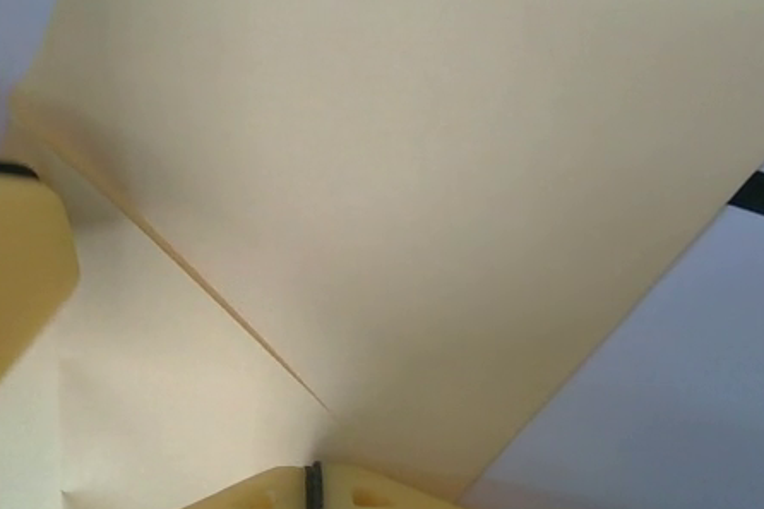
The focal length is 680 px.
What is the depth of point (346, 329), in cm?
9.0
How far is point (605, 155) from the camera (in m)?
0.073
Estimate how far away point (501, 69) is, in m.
0.077
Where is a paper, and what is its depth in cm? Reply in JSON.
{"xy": [427, 91], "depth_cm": 8.2}
